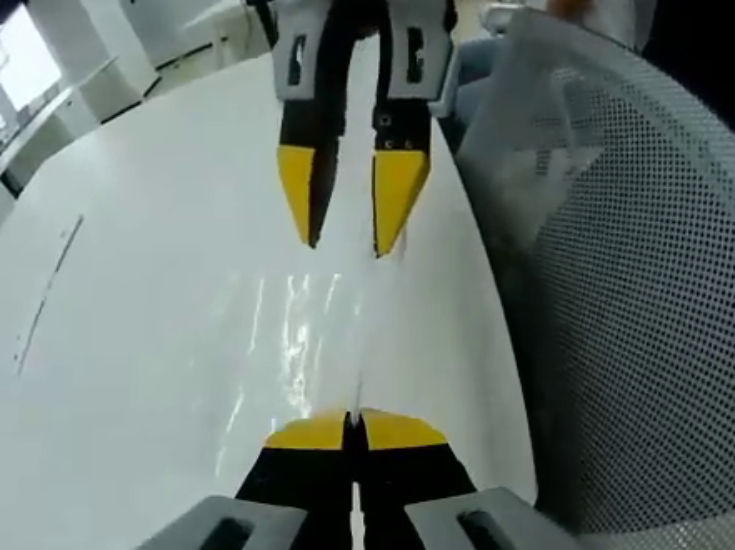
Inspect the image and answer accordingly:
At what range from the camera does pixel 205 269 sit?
322mm

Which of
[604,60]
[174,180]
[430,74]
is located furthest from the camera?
[174,180]

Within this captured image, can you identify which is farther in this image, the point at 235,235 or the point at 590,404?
the point at 235,235

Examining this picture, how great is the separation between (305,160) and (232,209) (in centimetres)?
23.8

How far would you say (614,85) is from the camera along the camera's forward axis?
157mm

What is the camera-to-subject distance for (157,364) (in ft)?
0.889

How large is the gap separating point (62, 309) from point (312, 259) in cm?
36.8

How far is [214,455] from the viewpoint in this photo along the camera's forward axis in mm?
218

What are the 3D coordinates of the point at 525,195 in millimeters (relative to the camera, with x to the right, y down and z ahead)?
(124, -59, 251)

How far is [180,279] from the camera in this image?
1.056 feet

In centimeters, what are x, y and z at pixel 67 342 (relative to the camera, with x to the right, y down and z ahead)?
(-35.9, 9.2, 30.6)

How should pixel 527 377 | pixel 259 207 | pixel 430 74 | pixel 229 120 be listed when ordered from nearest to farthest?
1. pixel 430 74
2. pixel 527 377
3. pixel 259 207
4. pixel 229 120

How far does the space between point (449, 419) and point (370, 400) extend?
5.3cm

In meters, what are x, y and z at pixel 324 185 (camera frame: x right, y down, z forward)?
(-0.022, -0.045, 0.173)

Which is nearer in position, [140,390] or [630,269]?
[630,269]

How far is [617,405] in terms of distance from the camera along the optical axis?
0.158 meters

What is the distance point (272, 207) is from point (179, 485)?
0.279m

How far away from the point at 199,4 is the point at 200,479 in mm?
4875

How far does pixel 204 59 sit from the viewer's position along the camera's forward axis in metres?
3.338

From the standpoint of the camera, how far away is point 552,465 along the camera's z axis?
0.623ft

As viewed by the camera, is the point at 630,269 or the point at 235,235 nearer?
the point at 630,269

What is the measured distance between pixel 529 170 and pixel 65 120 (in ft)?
11.113

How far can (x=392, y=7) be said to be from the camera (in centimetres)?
12.4
